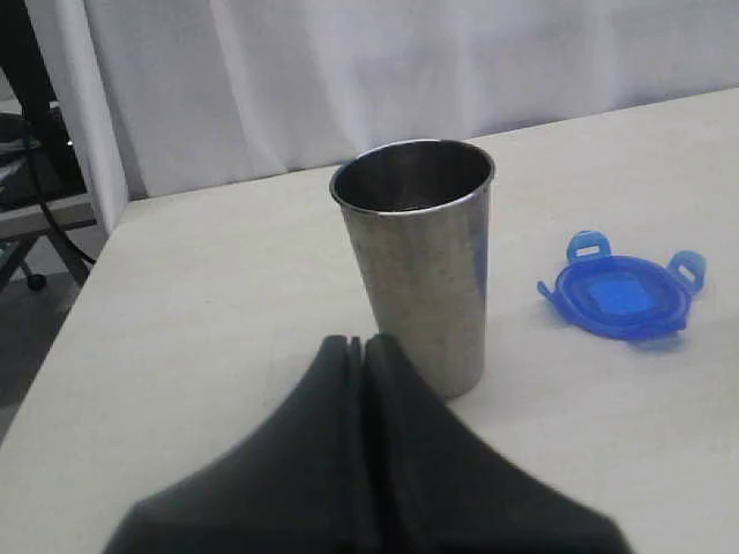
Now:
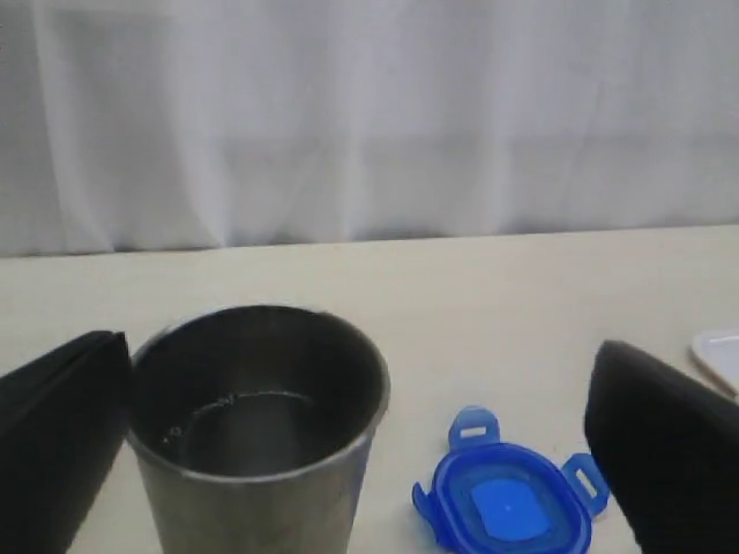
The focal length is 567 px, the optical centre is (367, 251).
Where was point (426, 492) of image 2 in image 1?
[550, 289]
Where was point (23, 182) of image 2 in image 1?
[217, 126]
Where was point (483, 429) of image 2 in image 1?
[596, 248]
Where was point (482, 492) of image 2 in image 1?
[596, 288]
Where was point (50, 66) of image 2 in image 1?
[223, 29]
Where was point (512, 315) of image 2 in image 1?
[626, 170]
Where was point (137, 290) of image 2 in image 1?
[309, 195]
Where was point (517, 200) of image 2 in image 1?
[629, 72]
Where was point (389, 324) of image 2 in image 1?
[512, 192]
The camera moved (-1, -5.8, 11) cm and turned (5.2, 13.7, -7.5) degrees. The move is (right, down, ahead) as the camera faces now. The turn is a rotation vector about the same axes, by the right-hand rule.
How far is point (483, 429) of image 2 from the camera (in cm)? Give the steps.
Same point in image 1: (596, 248)
Lens distortion: small
With the camera's turn undone = (596, 248) rotated by (-5.2, -13.7, 7.5) degrees = (446, 318)
Disparity in y = 318 - 429 = -111 px
Pixels from centre = 318 - 251 = 67 px
Depth = (focal length * move down - pixels from centre * move ahead) / disparity = (567 * (-5.8) - 67 * 11) / (-111) = (-3288.6 - 737) / (-111) = -4025.6 / (-111) = 36.3 cm
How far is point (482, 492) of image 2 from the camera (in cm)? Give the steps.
Same point in image 1: (596, 288)
Lens distortion: small
With the camera's turn undone = (596, 288) rotated by (-5.2, -13.7, 7.5) degrees = (442, 356)
Disparity in y = 356 - 492 = -136 px
Pixels from centre = 356 - 251 = 105 px
Depth = (focal length * move down - pixels from centre * move ahead) / disparity = (567 * (-5.8) - 105 * 11) / (-136) = (-3288.6 - 1155) / (-136) = -4443.6 / (-136) = 32.7 cm
